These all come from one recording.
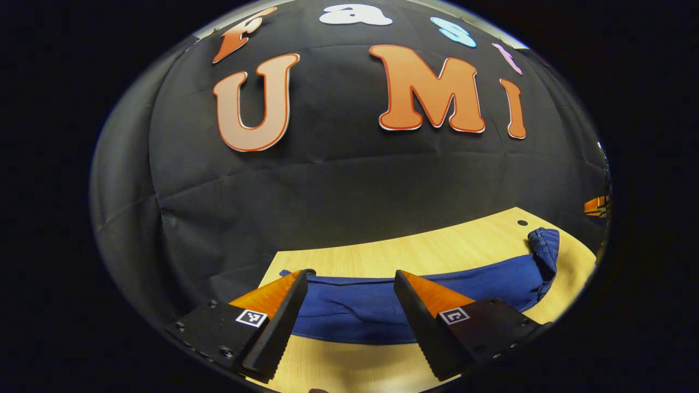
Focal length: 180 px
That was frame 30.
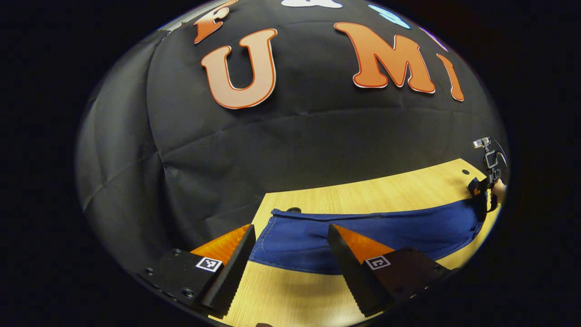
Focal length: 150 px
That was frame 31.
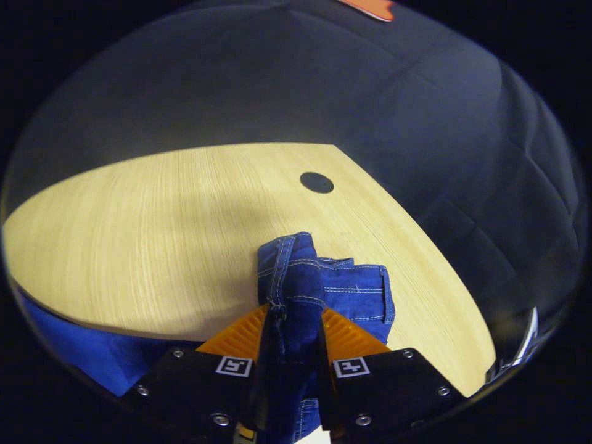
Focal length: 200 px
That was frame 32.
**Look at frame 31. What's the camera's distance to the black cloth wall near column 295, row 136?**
approximately 46.2 centimetres

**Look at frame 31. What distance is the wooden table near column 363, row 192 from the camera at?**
approximately 48.3 centimetres

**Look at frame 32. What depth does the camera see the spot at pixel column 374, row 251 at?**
approximately 21.8 centimetres

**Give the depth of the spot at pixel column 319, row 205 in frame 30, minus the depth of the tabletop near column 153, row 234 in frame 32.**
35.4 centimetres

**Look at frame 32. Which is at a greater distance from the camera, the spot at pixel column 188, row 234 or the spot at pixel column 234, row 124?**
the spot at pixel column 234, row 124

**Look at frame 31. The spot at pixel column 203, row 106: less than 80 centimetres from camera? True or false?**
true

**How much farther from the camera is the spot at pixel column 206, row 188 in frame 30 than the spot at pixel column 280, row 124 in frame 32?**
14.9 centimetres

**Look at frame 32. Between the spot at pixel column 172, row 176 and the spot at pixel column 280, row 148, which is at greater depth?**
the spot at pixel column 280, row 148

